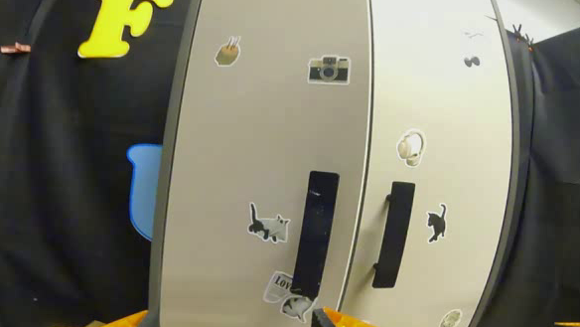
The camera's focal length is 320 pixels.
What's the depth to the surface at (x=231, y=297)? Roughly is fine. 39 cm
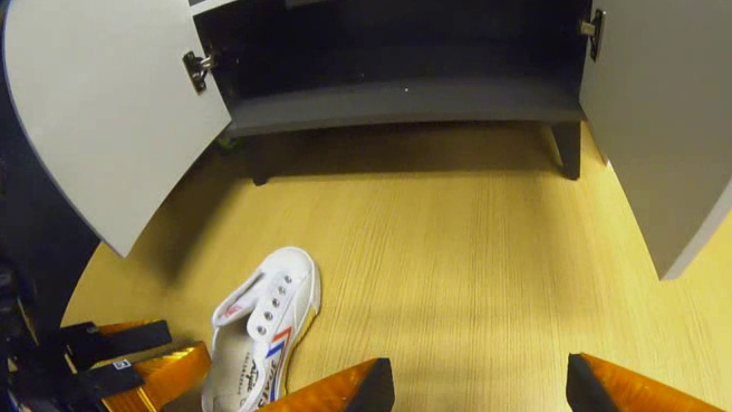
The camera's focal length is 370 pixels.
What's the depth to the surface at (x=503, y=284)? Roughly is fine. 34 cm
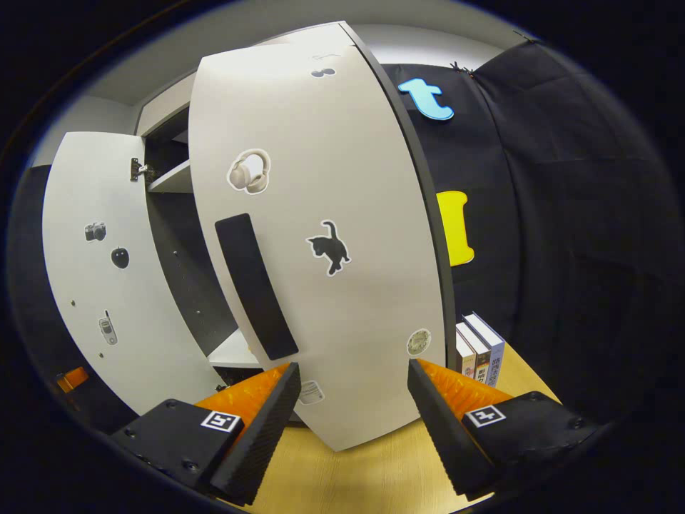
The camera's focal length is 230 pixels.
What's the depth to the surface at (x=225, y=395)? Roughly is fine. 9 cm
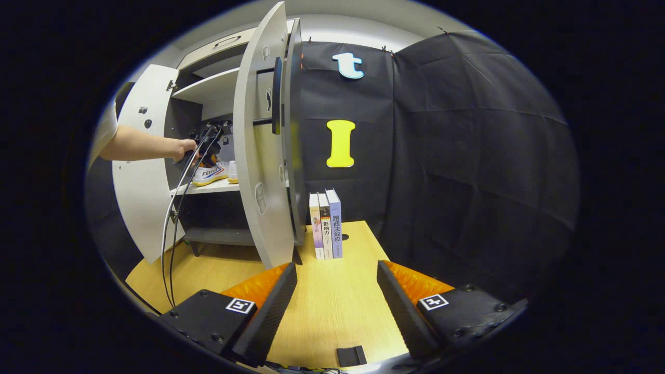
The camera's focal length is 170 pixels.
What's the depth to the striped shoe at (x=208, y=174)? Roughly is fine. 43 cm
